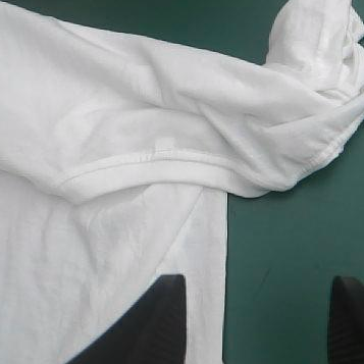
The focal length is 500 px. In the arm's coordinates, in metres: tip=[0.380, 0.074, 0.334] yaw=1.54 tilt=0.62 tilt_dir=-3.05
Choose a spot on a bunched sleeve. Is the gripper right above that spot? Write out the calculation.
Bunched sleeve: pixel (324, 29)
Spot straight below the gripper: (279, 309)
Error right in the picture ≈ 0.032 m
Error up in the picture ≈ 0.202 m
Picture right, in the arm's axes = (cos(yaw), sin(yaw)) = (cos(1.54), sin(1.54)) = (0.031, 1.000)
Picture up, in the arm's axes = (-sin(yaw), cos(yaw)) = (-1.000, 0.031)
Move = error right * picture right + error up * picture up = 0.032 * (0.031, 1.000) + 0.202 * (-1.000, 0.031) = (-0.201, 0.038) m
Target = tip + move = (0.380, 0.074) + (-0.201, 0.038) = (0.179, 0.112) m
Distance to move = sqrt((-0.201)^2 + 0.038^2) = 0.205 m
Lined up (within 0.02 m)? 0.205 >= 0.02, so no
